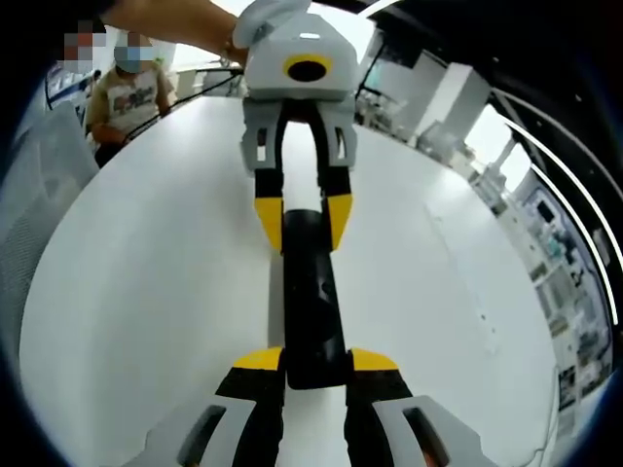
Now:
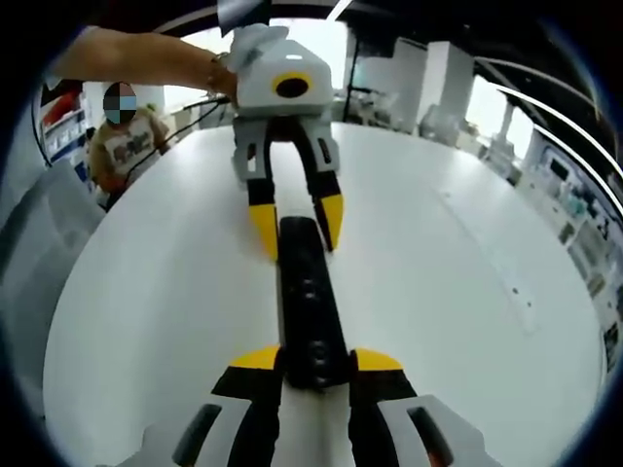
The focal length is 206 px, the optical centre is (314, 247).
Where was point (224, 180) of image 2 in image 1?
[226, 156]
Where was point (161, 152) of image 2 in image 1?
[163, 114]
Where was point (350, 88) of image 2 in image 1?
[362, 86]
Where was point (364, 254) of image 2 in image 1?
[358, 260]
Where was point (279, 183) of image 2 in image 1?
[287, 174]
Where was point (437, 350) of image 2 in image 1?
[411, 357]
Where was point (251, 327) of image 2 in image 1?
[250, 317]
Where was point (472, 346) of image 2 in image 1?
[440, 358]
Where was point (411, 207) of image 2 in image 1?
[403, 222]
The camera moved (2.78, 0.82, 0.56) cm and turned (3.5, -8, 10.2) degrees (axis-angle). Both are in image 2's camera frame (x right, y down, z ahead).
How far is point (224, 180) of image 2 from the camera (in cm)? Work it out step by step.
Match in image 1: (226, 156)
Lens distortion: too large to triangulate
Depth by eye ≈ 27.7 cm
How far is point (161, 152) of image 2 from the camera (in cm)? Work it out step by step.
Match in image 1: (163, 114)
Lens distortion: too large to triangulate
Depth by eye ≈ 87.7 cm
